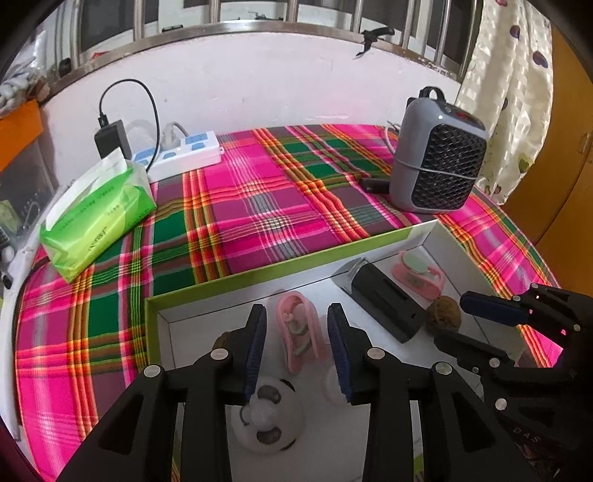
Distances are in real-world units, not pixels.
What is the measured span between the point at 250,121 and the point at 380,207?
0.31 meters

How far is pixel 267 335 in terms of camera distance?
0.14m

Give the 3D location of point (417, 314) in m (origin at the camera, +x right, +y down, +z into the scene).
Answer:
(0.084, 0.043, 0.138)

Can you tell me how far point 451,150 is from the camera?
0.17 meters

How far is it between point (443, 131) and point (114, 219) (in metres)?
0.32

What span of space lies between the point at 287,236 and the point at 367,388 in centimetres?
15.2

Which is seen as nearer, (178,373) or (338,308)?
(178,373)

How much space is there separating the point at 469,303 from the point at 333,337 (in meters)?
0.12

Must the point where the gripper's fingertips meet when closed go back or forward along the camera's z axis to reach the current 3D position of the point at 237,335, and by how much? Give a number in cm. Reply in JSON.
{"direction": "back", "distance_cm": 3.9}

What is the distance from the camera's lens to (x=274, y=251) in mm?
189

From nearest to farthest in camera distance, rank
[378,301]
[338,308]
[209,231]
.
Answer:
[338,308] < [378,301] < [209,231]

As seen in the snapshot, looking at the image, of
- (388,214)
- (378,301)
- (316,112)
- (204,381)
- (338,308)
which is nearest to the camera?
(204,381)

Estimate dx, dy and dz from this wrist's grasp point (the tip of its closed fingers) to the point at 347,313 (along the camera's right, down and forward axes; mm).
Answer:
(37, 9, 26)

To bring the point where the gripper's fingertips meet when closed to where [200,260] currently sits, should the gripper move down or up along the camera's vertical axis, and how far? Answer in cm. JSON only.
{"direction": "up", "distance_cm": 2.8}

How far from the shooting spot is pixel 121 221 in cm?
17.0

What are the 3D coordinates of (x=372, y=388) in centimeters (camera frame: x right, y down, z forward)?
(2.6, 4.7, 6.5)

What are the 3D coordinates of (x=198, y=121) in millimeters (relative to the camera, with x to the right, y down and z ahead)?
(-183, -244, 346)

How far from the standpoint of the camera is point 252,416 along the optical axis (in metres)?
0.09

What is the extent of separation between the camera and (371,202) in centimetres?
24.8

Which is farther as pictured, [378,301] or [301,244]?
[301,244]

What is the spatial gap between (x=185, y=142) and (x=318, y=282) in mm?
277

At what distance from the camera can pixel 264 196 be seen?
23.7 centimetres

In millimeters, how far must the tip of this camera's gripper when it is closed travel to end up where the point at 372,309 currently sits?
57

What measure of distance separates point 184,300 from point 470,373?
21.8 cm

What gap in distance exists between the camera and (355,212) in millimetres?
233

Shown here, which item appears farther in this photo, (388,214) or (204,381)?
(388,214)

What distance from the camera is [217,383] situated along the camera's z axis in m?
0.06
